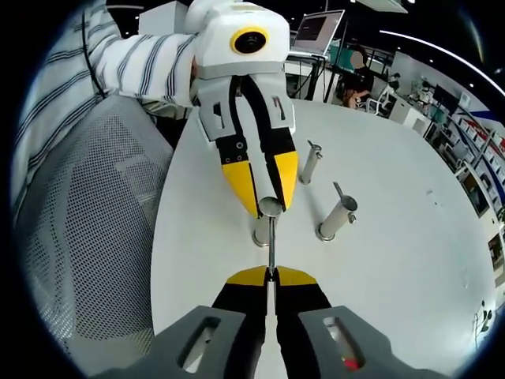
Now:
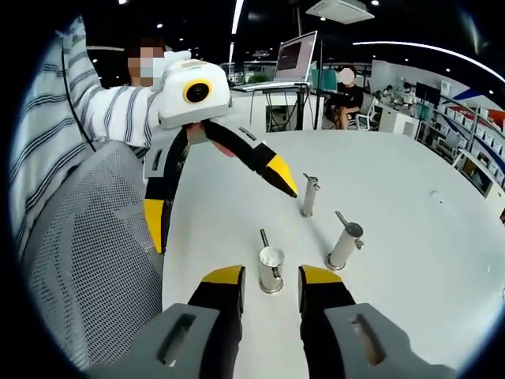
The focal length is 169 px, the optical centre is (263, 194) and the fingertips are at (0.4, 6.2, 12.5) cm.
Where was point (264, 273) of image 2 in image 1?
[258, 226]
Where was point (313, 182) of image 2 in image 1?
[316, 150]
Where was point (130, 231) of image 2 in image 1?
[127, 183]
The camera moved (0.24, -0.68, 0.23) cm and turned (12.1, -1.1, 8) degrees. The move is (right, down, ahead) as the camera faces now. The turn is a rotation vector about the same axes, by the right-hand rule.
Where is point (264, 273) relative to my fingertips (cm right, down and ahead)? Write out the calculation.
Match in image 1: (258, 226)
Lens distortion: small
With the camera's turn undone = (258, 226) rotated by (-12.1, 1.1, -8) degrees = (268, 265)
Parallax in y = 265 - 273 = -8 px, too small to triangulate
Estimated depth ≈ 13.0 cm
Right of the camera ≈ 0.1 cm
Down from the camera ≈ 6.7 cm
From the fingertips = (right, down, depth) - fingertips = (0.1, 6.7, 13.0) - (0.4, 6.2, 12.5) = (-0.3, 0.5, 0.5) cm
Between the fingers? yes
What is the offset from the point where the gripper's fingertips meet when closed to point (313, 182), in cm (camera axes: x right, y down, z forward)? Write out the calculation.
Match in image 1: (316, 150)
Lens distortion: small
With the camera's turn undone = (316, 150) rotated by (-12.1, 1.1, -8) degrees = (314, 180)
Parallax in y = 180 - 182 = -2 px, too small to triangulate
Estimated depth ≈ 20.2 cm
Right of the camera ≈ 6.2 cm
Down from the camera ≈ -1.4 cm
From the fingertips = (right, down, depth) - fingertips = (6.2, -1.4, 20.2) - (0.4, 6.2, 12.5) = (5.8, -7.6, 7.7) cm
Between the fingers? no
